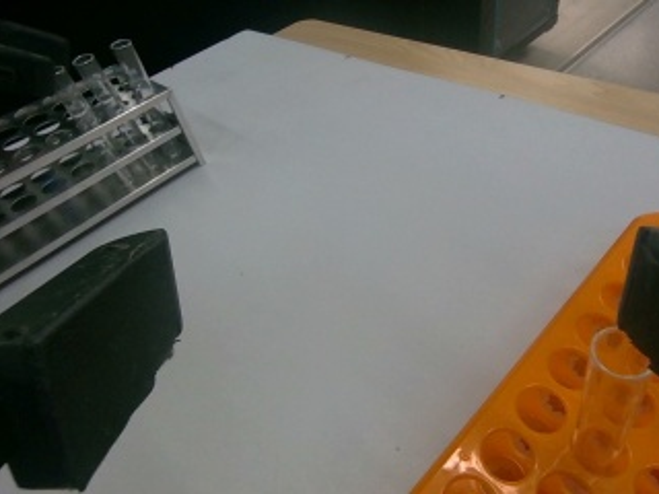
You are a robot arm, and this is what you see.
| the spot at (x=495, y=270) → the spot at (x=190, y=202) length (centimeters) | 25 |
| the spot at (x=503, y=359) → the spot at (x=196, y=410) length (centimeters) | 17 |
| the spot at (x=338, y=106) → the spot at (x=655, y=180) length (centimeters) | 28 |
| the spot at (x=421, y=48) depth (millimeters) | 544 |
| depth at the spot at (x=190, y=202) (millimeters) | 379 |
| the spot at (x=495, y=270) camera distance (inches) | 11 |
